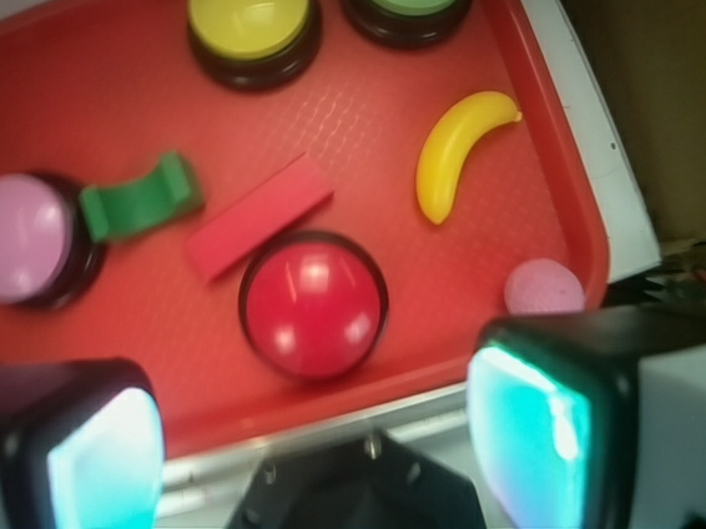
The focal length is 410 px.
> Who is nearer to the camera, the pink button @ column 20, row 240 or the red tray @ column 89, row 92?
The pink button
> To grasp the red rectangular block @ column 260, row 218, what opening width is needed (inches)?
Approximately 1.2 in
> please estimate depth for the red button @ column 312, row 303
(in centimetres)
Approximately 22.5 cm
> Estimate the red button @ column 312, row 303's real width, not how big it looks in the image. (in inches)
Approximately 3.3 in
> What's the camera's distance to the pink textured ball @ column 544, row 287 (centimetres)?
Approximately 22.5 cm
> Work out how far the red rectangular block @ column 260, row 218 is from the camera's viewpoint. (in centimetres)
Approximately 24.8 cm
